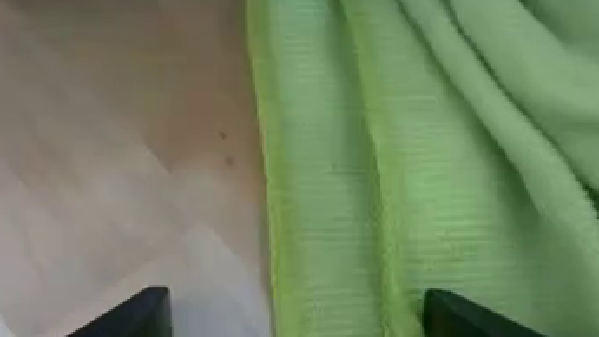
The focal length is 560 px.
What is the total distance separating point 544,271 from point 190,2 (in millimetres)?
99

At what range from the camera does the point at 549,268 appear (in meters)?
0.114

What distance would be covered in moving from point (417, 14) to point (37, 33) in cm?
8.6

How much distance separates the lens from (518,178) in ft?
0.400

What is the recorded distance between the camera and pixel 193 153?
0.121 meters

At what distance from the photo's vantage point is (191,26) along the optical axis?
0.134m

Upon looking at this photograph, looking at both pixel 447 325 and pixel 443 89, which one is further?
pixel 443 89

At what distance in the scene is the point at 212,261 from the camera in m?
0.112

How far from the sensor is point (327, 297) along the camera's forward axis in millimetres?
108

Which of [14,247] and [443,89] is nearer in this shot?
[14,247]

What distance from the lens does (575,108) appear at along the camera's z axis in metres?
0.116

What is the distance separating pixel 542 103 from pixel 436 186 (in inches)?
1.06

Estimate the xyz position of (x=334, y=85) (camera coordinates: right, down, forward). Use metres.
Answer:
(0.007, -0.018, 0.127)

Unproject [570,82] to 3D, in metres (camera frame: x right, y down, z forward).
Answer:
(0.053, -0.017, 0.118)

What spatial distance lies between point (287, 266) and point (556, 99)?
0.063 metres

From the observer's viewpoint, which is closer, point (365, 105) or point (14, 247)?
point (14, 247)

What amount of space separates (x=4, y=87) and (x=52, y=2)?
0.081ft

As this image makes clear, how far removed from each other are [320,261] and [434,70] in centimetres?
5.1

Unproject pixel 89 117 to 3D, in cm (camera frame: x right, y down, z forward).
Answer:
(-4.6, -1.1, 11.9)

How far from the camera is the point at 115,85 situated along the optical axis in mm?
123

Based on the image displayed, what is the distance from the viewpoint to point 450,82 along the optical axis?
12.9cm
